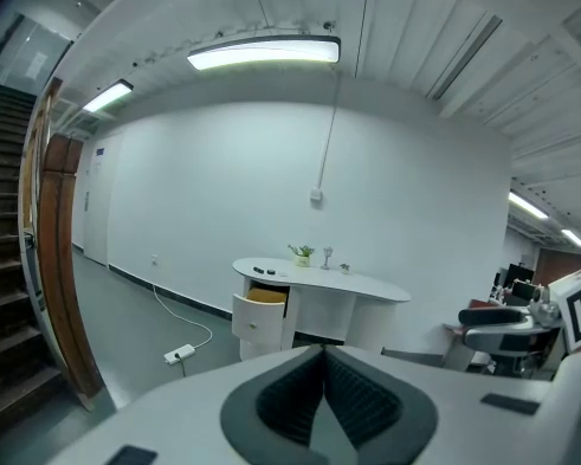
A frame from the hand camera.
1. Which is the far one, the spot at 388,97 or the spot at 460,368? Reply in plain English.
Between the spot at 388,97 and the spot at 460,368, the one lying at greater depth is the spot at 388,97.
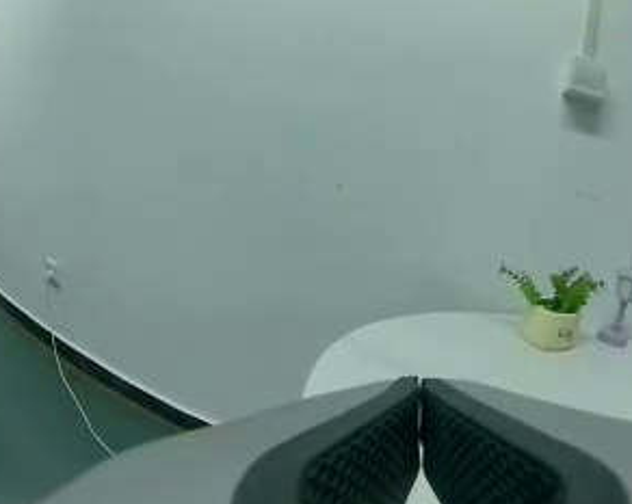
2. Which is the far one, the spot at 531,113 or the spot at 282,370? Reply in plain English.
Between the spot at 531,113 and the spot at 282,370, the one lying at greater depth is the spot at 282,370.
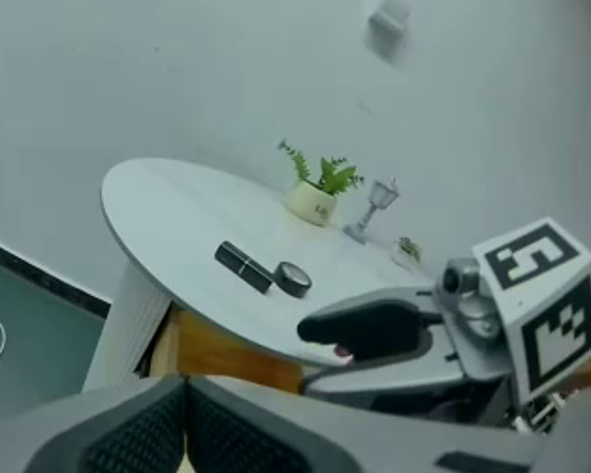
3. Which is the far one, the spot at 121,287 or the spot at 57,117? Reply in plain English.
Between the spot at 121,287 and the spot at 57,117, the one lying at greater depth is the spot at 57,117.
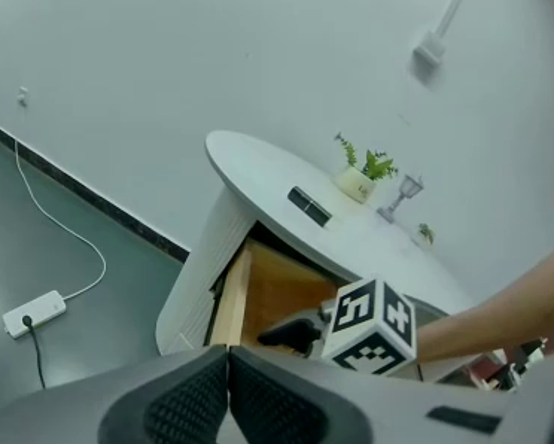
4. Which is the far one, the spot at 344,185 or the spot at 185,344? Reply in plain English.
Between the spot at 344,185 and the spot at 185,344, the one lying at greater depth is the spot at 344,185.
